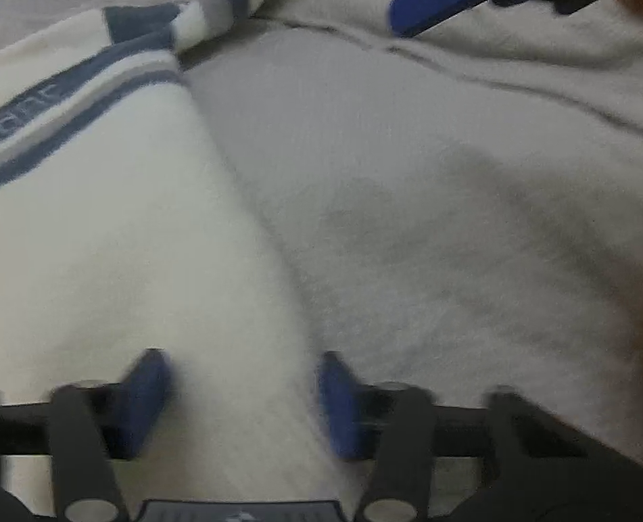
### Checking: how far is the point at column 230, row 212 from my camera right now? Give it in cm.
21cm

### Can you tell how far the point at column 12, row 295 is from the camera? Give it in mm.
181mm

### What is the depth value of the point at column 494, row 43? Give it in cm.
41cm

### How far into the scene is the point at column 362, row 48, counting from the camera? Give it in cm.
45cm

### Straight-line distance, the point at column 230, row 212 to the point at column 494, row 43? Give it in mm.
331mm

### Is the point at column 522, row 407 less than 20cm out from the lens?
yes

